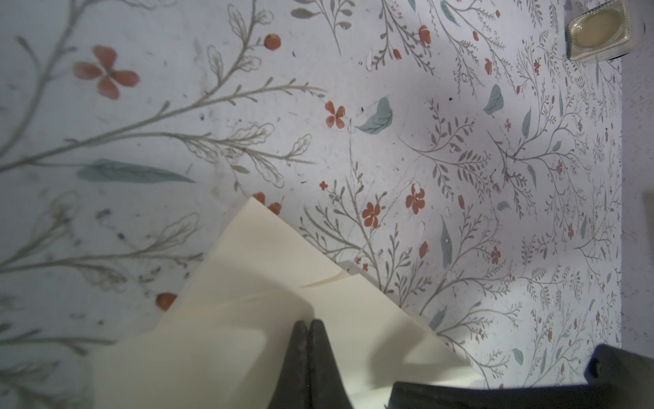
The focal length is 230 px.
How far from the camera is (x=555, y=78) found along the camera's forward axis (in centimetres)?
24.5

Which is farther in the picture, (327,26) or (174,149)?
(327,26)

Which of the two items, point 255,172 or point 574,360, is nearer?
point 255,172

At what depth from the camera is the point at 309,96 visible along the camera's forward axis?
0.335 ft

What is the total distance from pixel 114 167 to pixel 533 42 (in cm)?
34.0

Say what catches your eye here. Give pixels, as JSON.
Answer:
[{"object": "wall", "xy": [637, 212]}]

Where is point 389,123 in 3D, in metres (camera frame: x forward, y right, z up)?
(0.126, 0.045, 0.041)

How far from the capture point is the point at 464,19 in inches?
6.40

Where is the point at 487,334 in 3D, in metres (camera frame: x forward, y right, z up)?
(0.175, 0.137, -0.094)

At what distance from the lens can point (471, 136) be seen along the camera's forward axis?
16.6 centimetres

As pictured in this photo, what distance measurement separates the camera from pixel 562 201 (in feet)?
0.84

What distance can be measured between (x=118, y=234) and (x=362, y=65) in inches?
4.86

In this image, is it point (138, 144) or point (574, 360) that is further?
point (574, 360)

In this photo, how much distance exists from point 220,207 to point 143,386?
0.06m

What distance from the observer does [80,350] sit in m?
0.07

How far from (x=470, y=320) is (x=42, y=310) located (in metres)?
0.22

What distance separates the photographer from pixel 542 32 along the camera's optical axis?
229mm

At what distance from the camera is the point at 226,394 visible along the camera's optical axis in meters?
0.08
